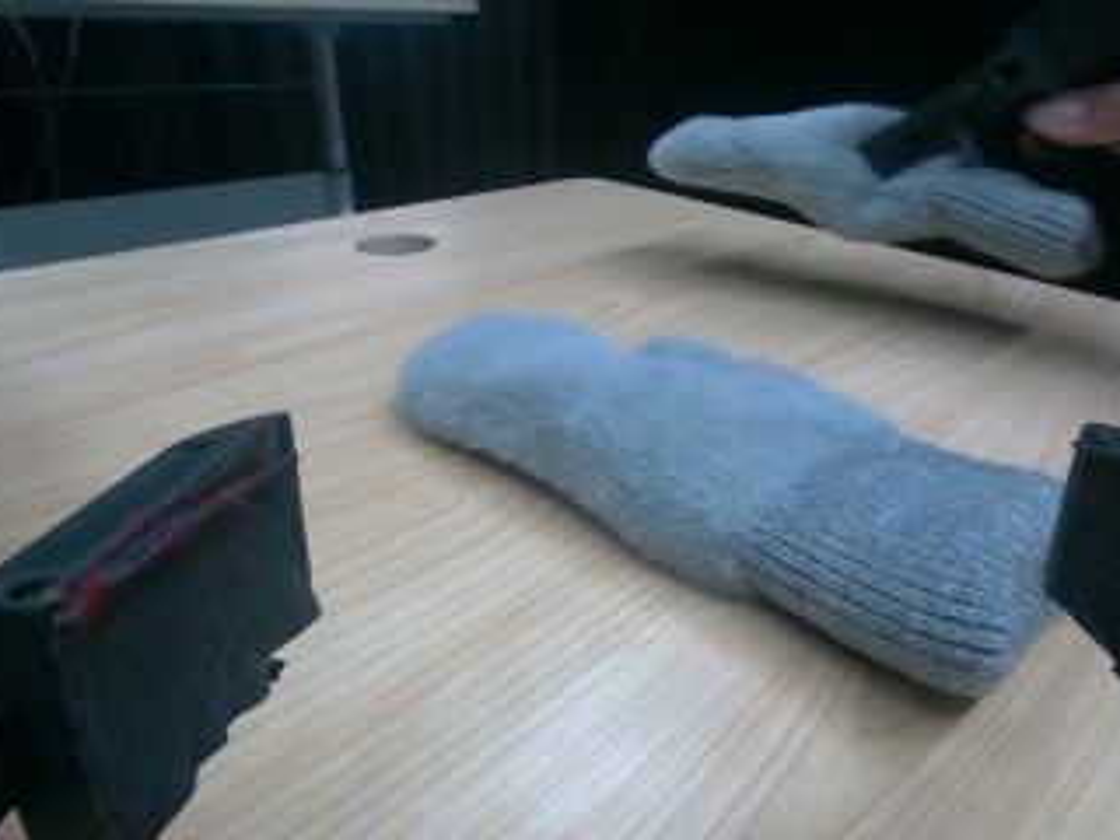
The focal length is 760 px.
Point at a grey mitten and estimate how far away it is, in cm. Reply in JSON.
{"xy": [782, 159], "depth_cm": 37.8}
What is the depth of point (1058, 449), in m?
0.271
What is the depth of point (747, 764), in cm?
15.0
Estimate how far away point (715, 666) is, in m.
0.174
